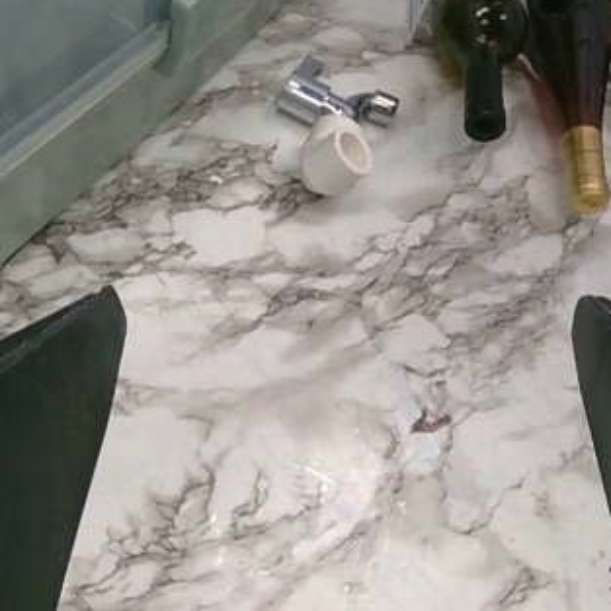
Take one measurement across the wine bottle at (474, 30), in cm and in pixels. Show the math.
Physical span ≈ 6.9 cm
Edges: (437, 22), (524, 41)
Span in the image = sqrt((524 - 437)^2 + (41 - 22)^2) = 89 px
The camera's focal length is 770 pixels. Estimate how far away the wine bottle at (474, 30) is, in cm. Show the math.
Depth = focal length * physical span / span in the image = 770 * 6.9 / 89 = 59.7 cm
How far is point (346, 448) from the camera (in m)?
0.412
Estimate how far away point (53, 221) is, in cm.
42.8
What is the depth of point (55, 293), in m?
0.404
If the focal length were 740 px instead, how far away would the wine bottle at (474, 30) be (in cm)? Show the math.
Depth = focal length * physical span / span in the image = 740 * 6.9 / 89 = 57.4 cm
